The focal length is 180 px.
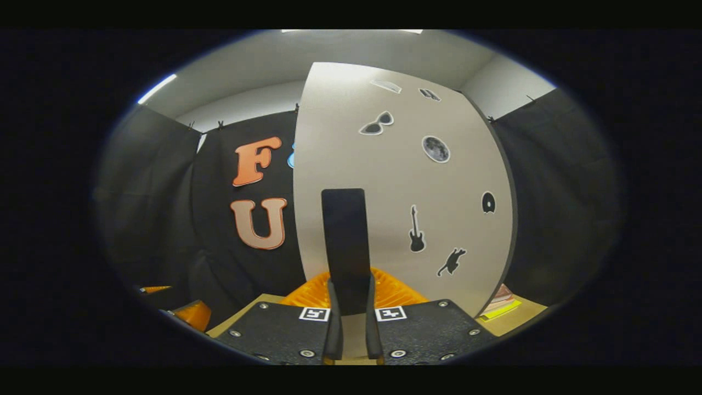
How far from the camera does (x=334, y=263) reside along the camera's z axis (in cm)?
11.8

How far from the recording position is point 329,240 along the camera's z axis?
0.119 m
